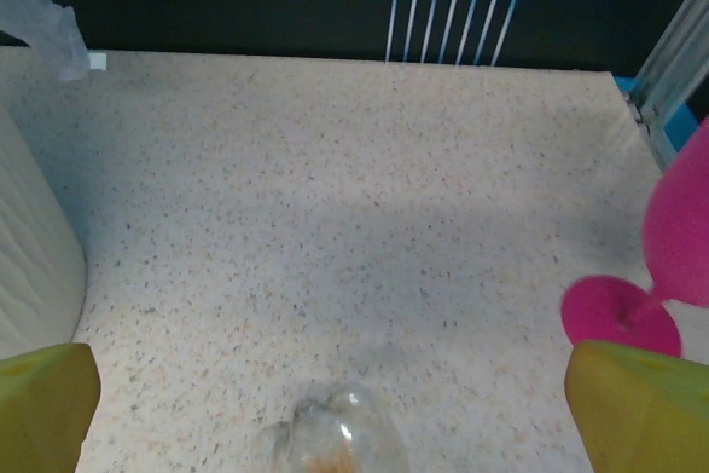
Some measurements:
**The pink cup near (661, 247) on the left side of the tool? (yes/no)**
no

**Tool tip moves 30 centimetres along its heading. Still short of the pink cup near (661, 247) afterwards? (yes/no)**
no

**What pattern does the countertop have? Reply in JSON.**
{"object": "countertop", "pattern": "speckled"}

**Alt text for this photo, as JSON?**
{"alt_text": "A speckled pale countertop with a pink stemmed cup on the right, a white textured object on the left and a clear object at the bottom, seen between two yellow-green gripper fingers."}

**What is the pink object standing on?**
The pink stemmed cup is standing on the countertop.

